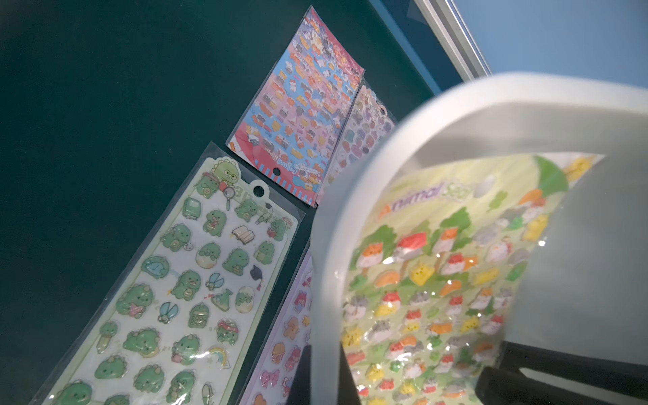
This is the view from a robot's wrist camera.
The distance from the green dinosaur sheet @ (192, 280) to the red-and-blue sheet @ (298, 115) is 17.2 centimetres.
In terms of distance to the camera, between the green dinosaur sheet @ (192, 280) and the red-and-blue sheet @ (298, 115) the larger belongs to the red-and-blue sheet.
Measured from the camera, the farther of the point at (56, 333) and the point at (78, 25) is the point at (78, 25).
In camera coordinates, the point at (214, 122) has a depth of 18.8 centimetres.
The depth at the point at (306, 115) is 24.3 centimetres.
Between the point at (143, 224) and the point at (176, 99), the more distant from the lens is the point at (176, 99).
